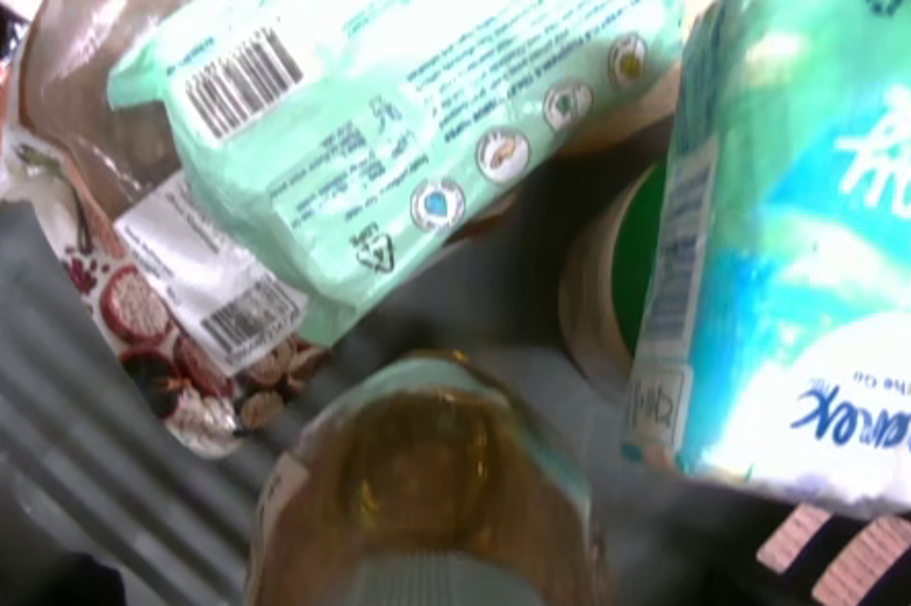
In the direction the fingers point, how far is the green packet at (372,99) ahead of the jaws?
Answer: Close to 3.4 inches.
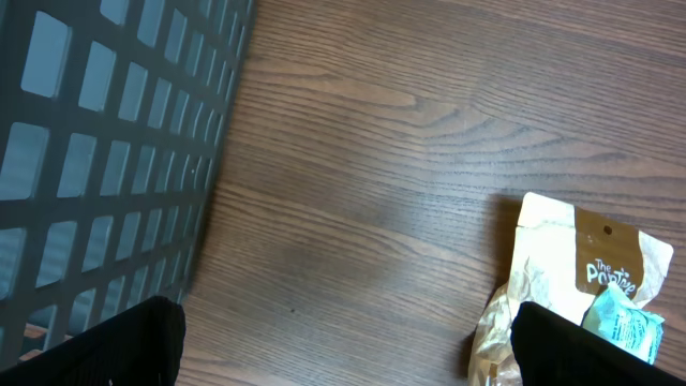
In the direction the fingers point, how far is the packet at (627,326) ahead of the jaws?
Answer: Close to 4.0 inches.
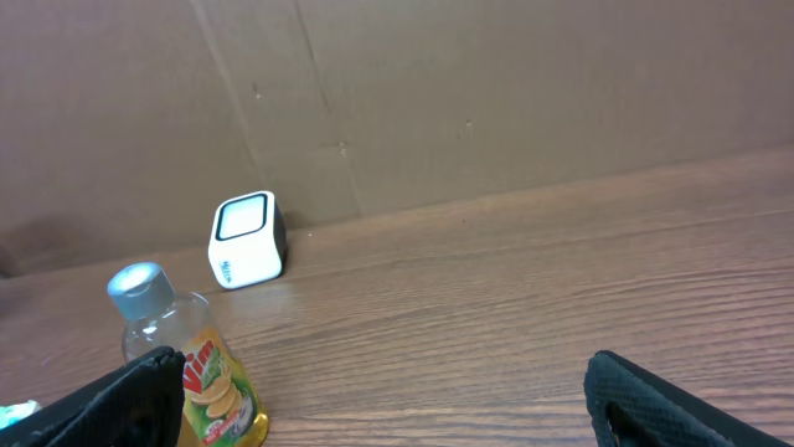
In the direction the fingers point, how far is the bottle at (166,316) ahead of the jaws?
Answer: Close to 5.3 inches.
